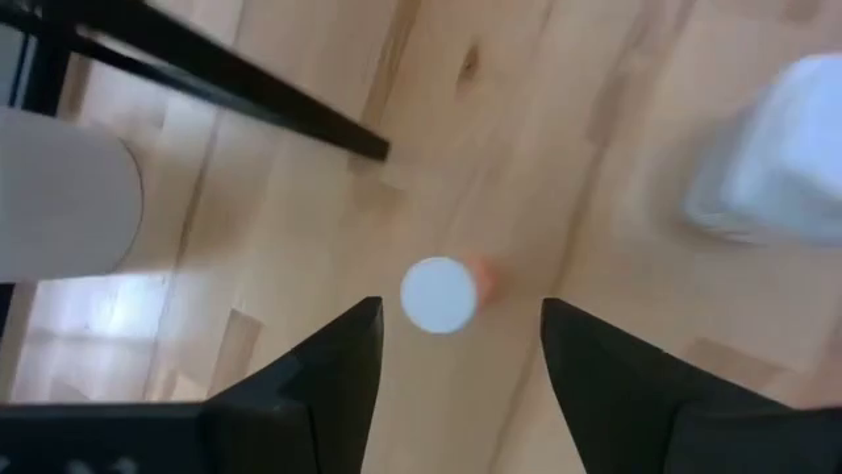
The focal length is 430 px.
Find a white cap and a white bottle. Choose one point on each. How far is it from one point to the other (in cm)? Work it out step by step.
White cap: at (440, 285), depth ≈ 14.5 cm
White bottle: at (765, 198), depth ≈ 10.6 cm
Difference across the image ≈ 8.5 cm
Depth difference = 14.5 - 10.6 = 3.9 cm
Total distance = √(difference across the image² + depth difference²) = √(8.5² + 3.9²) = 9.4 cm
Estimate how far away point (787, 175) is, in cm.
9.7
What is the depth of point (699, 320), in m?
0.173
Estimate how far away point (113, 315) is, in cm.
27.3
